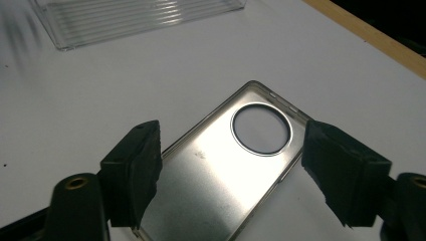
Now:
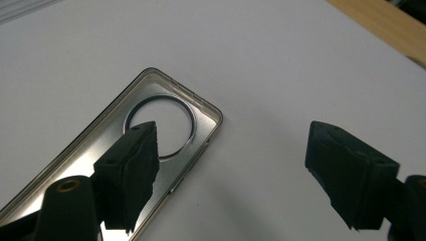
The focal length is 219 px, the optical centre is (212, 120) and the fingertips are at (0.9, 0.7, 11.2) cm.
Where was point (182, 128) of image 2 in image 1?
[279, 131]
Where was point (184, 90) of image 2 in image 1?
[281, 101]
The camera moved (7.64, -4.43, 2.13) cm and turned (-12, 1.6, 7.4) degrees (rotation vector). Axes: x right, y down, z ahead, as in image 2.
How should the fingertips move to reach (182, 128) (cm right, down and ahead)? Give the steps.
In image 1: (279, 131)
Lens distortion: small
Corrected for the turn = (279, 131) rotated by (12, -1.6, -7.4) degrees = (271, 77)
Disparity in x = 271 − 182 = 89 px
Pixels from centre = 271 − 212 = 59 px
Depth = (focal length × move right − pixels from centre × move ahead) / disparity = (219 × 7.64 − 59 × 2.13) / 89 = (1673.16 − 125.67) / 89 = 1547.49 / 89 = 17.4 cm
Right of the camera = (x − centre x) × depth / focal length = (182 − 212) × 17.4 / 219 = -2.4 cm
Down from the camera = (y − centre y) × depth / focal length = (128 − 120) × 17.4 / 219 = 0.6 cm
From the fingertips = (right, down, depth) − fingertips = (-2.4, 0.6, 17.4) − (0.9, 0.7, 11.2) = (-3.3, -0.1, 6.2) cm
Between the fingers? no
